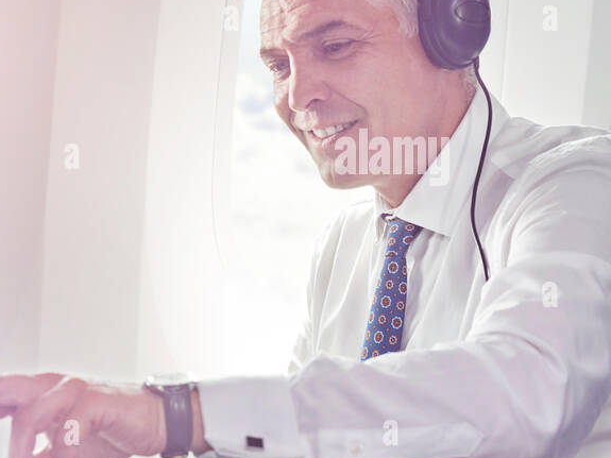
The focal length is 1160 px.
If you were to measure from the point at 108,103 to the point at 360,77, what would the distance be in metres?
0.86

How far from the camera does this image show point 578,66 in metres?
2.58

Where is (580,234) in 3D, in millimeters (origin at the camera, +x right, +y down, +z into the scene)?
(257, 5, 1068)

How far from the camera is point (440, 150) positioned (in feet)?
4.81

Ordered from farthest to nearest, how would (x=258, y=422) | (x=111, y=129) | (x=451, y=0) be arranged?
(x=111, y=129), (x=451, y=0), (x=258, y=422)

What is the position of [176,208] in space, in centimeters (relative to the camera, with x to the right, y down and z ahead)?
(-25, -4, 230)

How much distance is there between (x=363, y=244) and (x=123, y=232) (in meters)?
0.79

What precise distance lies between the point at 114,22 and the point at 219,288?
56 cm

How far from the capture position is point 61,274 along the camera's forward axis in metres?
2.23

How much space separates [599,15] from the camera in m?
2.57

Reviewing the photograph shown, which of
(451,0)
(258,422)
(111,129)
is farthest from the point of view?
(111,129)

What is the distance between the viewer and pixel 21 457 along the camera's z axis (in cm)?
80

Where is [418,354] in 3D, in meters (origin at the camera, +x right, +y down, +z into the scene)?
(0.09, 0.10, 0.89)

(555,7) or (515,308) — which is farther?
(555,7)

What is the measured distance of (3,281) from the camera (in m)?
2.18

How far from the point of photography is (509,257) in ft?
3.77

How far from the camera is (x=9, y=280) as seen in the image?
2190 mm

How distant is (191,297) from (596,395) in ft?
4.71

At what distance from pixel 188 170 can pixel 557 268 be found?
4.48ft

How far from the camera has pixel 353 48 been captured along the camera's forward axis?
1495 millimetres

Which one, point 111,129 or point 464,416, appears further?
point 111,129

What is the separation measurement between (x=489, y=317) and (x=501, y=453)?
14 cm
